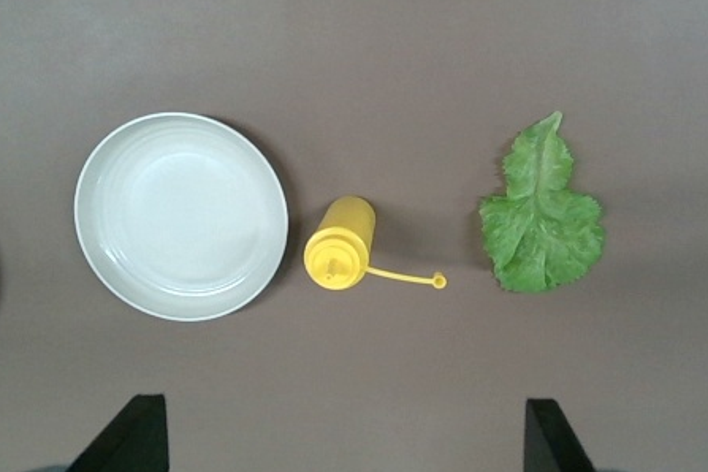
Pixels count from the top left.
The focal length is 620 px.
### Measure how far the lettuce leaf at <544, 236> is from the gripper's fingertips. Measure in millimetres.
approx. 437 millimetres

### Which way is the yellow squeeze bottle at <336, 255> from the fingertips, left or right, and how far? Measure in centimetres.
2.6 centimetres left

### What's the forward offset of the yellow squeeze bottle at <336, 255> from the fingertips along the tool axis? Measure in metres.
approx. 0.273 metres

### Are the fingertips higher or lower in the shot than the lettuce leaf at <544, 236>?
lower

